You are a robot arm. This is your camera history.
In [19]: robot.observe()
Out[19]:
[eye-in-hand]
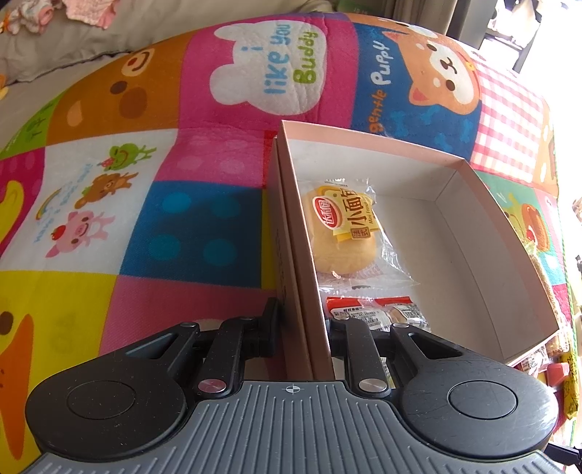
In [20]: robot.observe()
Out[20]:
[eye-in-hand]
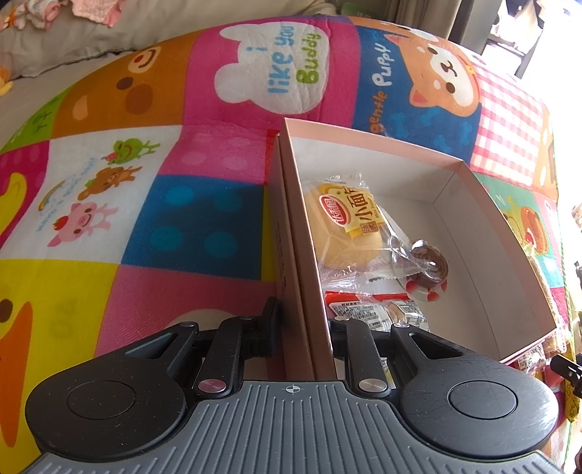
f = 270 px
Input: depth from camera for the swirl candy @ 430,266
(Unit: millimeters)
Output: approximately 213 mm
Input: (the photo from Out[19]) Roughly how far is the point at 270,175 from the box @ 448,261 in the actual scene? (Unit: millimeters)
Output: approximately 181 mm
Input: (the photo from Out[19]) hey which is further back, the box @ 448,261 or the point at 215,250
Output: the box @ 448,261
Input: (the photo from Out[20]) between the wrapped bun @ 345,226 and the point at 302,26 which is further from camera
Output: the point at 302,26
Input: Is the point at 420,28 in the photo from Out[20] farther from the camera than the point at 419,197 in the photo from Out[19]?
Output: yes
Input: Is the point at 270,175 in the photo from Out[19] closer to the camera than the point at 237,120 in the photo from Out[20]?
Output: yes
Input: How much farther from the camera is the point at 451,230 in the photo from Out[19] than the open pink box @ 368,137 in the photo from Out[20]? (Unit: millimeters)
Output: 44 mm
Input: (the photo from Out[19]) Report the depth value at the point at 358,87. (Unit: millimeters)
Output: approximately 274 mm
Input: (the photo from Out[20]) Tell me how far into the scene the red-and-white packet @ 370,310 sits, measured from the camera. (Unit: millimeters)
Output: approximately 164 mm
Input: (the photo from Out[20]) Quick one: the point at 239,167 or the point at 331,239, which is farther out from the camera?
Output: the point at 239,167
